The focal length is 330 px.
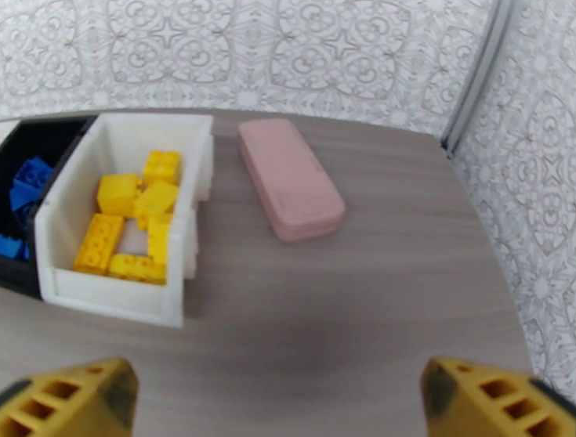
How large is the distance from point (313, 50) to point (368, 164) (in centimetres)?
18.1

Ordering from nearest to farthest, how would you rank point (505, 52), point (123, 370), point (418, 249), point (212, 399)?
point (123, 370)
point (212, 399)
point (418, 249)
point (505, 52)

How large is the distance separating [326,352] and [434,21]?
1.498 feet

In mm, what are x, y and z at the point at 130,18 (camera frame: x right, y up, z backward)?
(-220, 283, -350)

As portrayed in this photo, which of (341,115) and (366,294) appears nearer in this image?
(366,294)

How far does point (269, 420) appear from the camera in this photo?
19.4cm

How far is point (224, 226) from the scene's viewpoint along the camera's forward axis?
0.306m

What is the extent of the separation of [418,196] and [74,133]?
39.9 centimetres

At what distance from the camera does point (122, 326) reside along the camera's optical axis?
0.223 meters

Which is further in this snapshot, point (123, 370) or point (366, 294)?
point (366, 294)

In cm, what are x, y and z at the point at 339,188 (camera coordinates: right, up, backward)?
(5.8, 3.4, -36.5)

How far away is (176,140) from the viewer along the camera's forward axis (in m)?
0.297

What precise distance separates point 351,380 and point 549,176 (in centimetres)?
34.8

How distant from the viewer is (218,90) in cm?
45.7

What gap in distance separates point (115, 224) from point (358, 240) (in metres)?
0.232

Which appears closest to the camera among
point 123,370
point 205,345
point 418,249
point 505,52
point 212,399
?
point 123,370

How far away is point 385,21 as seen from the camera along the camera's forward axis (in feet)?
1.253

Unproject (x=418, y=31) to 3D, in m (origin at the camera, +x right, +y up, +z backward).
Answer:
(0.192, 0.274, -0.390)

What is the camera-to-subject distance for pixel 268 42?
0.407 meters

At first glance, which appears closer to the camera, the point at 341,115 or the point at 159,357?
the point at 159,357

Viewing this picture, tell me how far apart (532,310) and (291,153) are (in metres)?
0.367

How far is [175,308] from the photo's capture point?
0.205 metres

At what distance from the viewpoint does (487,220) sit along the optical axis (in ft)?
1.439
